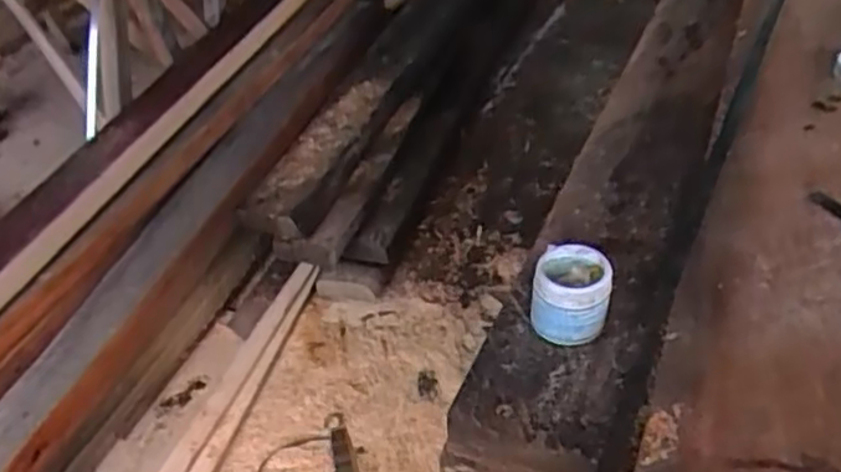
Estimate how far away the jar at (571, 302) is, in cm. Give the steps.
Endpoints: (571, 243), (571, 347)
Real span: about 9.8 cm
Span in the image = 347 - 243 = 104 px
Focal length: about 780 px
Depth = focal length * real span / span in the image = 780 * 9.8 / 104 = 73.5 cm
